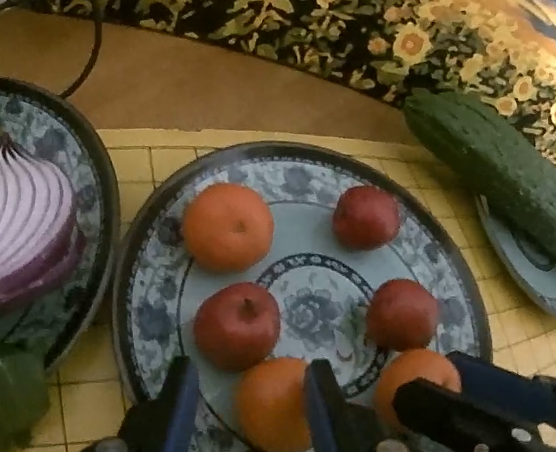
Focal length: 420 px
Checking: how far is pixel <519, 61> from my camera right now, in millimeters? roughly 265 mm
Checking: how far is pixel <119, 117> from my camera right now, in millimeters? roughly 212 mm
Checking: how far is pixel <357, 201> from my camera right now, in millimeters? roughly 186 mm
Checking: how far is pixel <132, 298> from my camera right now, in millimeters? roughly 141 mm
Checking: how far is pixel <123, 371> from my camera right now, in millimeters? roughly 123 mm
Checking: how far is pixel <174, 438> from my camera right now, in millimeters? roughly 80 mm
